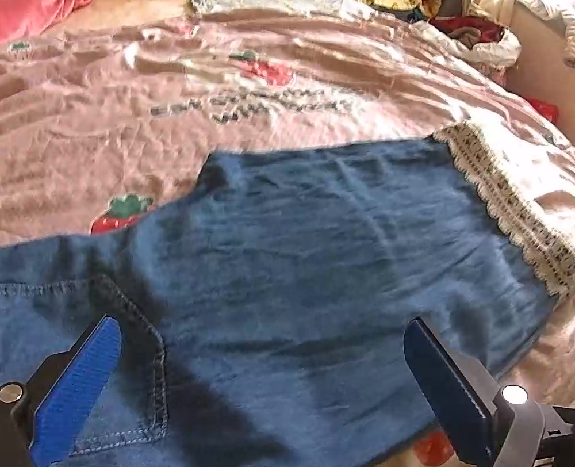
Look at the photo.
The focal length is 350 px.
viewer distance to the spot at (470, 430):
66 mm
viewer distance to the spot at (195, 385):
161 mm
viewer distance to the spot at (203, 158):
294 mm
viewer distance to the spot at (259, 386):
168 mm
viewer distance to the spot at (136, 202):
253 mm
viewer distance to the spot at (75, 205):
241 mm
